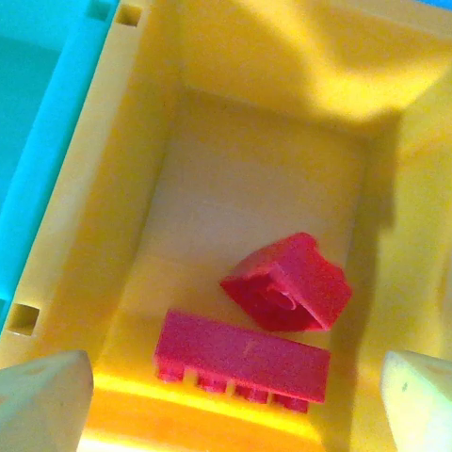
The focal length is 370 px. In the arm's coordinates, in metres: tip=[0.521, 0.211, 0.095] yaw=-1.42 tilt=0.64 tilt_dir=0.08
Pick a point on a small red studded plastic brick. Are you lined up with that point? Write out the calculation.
Small red studded plastic brick: pixel (292, 291)
Where the gripper would land if it went straight down: (230, 349)
Error right in the picture ~ 0.022 m
Error up in the picture ~ 0.020 m
Picture right, in the arm's axes = (cos(yaw), sin(yaw)) = (cos(-1.42), sin(-1.42)) = (0.150, -0.989)
Picture up, in the arm's axes = (-sin(yaw), cos(yaw)) = (0.989, 0.150)
Move = error right * picture right + error up * picture up = 0.022 * (0.150, -0.989) + 0.020 * (0.989, 0.150) = (0.023, -0.019) m
Target = tip + move = (0.521, 0.211) + (0.023, -0.019) = (0.544, 0.192) m
Length of the move = sqrt(0.023**2 + (-0.019)**2) = 0.030 m
Lined up (within 0.02 m)? 0.030 >= 0.02, so no
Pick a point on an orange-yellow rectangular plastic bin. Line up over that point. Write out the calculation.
Orange-yellow rectangular plastic bin: pixel (244, 124)
Where the gripper would land if it went straight down: (230, 349)
Error right in the picture ~ 0.008 m
Error up in the picture ~ 0.102 m
Picture right, in the arm's axes = (cos(yaw), sin(yaw)) = (cos(-1.42), sin(-1.42)) = (0.150, -0.989)
Picture up, in the arm's axes = (-sin(yaw), cos(yaw)) = (0.989, 0.150)
Move = error right * picture right + error up * picture up = 0.008 * (0.150, -0.989) + 0.102 * (0.989, 0.150) = (0.102, 0.007) m
Target = tip + move = (0.521, 0.211) + (0.102, 0.007) = (0.623, 0.218) m
Length of the move = sqrt(0.102**2 + 0.007**2) = 0.102 m
Lined up to begin with (within 0.02 m)? 0.102 >= 0.02, so no
